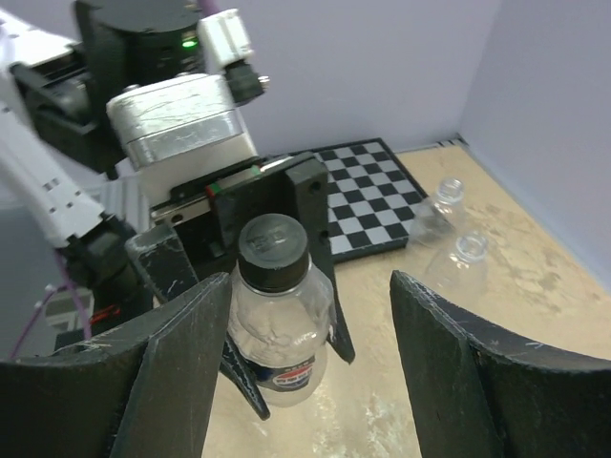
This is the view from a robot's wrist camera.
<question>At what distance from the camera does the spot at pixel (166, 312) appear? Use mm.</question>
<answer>98 mm</answer>
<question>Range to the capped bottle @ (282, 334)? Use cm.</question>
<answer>18.1 cm</answer>
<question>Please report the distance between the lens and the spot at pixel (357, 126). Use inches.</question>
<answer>33.2 in</answer>
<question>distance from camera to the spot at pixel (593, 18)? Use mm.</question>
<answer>589 mm</answer>
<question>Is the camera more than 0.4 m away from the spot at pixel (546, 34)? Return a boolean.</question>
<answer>true</answer>
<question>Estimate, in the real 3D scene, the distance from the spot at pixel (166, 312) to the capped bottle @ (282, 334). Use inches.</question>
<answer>3.6 in</answer>
